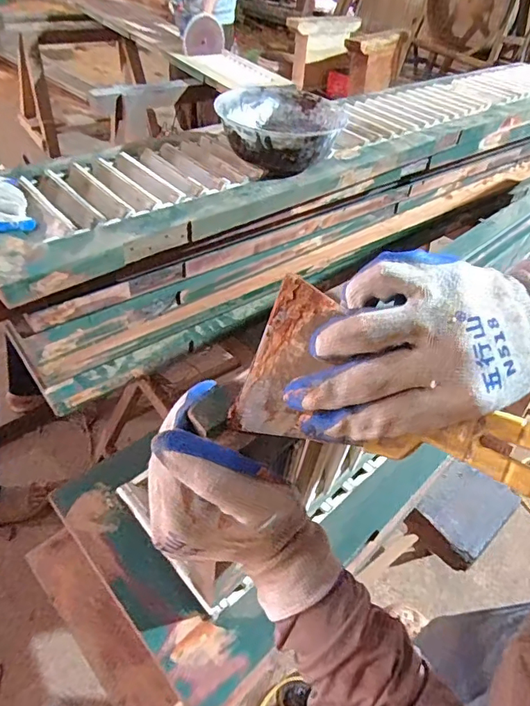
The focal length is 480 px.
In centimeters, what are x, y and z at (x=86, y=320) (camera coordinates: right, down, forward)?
(-27.5, -5.2, 76.0)

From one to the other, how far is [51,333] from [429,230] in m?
0.933

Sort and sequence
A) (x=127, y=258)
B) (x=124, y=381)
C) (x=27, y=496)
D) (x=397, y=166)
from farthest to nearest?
(x=27, y=496), (x=397, y=166), (x=124, y=381), (x=127, y=258)

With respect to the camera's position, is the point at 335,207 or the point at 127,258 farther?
the point at 335,207

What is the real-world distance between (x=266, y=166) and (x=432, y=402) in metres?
0.617

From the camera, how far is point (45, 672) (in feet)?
3.727

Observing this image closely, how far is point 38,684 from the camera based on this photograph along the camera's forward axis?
1123 mm

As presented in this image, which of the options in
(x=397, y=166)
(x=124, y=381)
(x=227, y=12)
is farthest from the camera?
(x=227, y=12)

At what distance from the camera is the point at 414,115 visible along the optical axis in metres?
1.025

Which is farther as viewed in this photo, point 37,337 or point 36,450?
point 36,450

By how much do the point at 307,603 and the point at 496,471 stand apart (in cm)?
13.7

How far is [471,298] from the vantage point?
9.10 inches

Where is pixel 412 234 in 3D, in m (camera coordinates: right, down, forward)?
(0.376, -0.302, 1.186)

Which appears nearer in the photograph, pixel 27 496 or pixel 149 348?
pixel 149 348

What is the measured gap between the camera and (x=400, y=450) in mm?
257

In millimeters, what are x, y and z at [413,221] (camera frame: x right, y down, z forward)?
(375, -331, 1176)

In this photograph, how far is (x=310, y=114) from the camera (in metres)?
0.831

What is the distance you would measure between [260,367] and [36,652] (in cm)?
121.2

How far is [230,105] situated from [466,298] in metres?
0.709

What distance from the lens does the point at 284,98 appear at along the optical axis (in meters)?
0.832

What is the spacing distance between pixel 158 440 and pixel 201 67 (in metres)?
1.901

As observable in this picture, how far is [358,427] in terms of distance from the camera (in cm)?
24.9

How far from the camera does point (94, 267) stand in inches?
23.53
